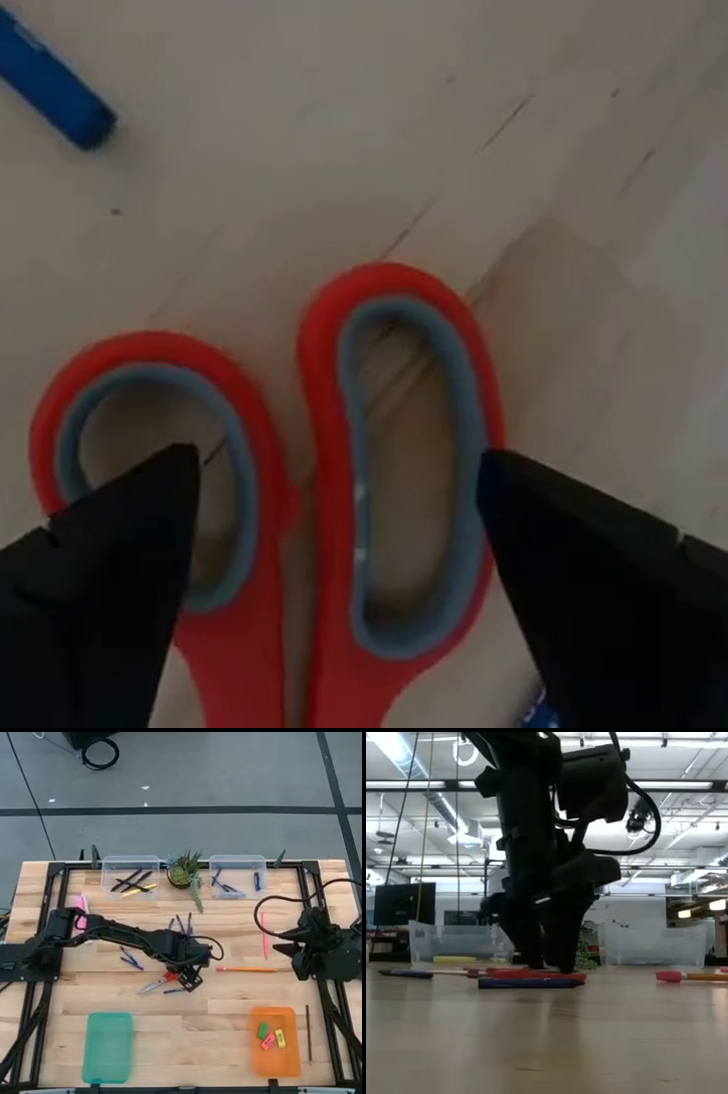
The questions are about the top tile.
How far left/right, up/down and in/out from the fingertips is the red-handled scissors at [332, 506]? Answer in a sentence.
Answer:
I can touch the red-handled scissors at [332, 506] with my fingertips by moving 3mm to the left, 3mm down and 3mm back.
